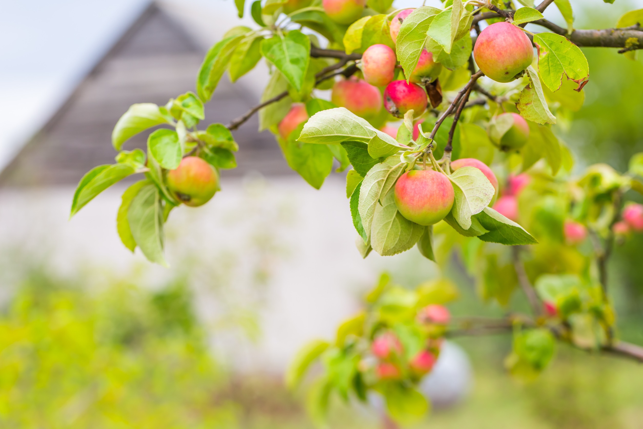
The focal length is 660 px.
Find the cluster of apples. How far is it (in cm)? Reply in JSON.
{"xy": [396, 350], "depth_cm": 109.1}
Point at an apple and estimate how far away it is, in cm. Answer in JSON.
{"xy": [424, 196], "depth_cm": 51.3}
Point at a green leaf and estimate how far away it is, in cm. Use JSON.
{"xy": [148, 223], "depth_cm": 67.1}
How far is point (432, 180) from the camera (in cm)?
51.8
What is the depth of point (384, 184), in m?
0.532
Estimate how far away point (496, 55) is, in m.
0.518
